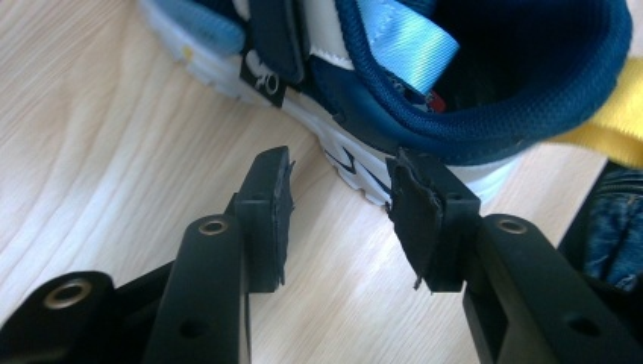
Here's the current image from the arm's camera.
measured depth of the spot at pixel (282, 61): 11.5 centimetres.
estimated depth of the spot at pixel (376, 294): 16.8 centimetres.
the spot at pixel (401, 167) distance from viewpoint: 10.0 centimetres.
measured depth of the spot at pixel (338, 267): 16.7 centimetres.
